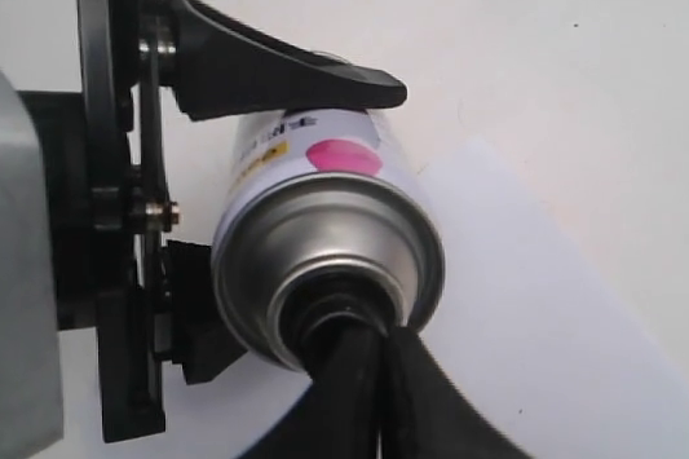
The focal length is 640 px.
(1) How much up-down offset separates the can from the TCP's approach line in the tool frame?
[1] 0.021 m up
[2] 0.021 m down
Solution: [1]
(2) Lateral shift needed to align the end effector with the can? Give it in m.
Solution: 0.011 m to the left.
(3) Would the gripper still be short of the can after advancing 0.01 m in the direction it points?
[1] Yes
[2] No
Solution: [1]
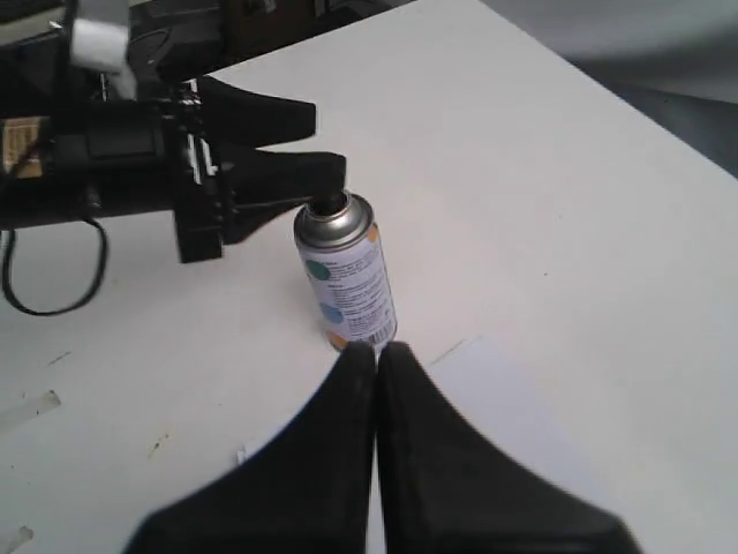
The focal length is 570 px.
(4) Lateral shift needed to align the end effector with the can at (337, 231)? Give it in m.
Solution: 0.018 m to the left.
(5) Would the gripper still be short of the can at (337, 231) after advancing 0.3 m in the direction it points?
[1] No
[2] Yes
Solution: [1]
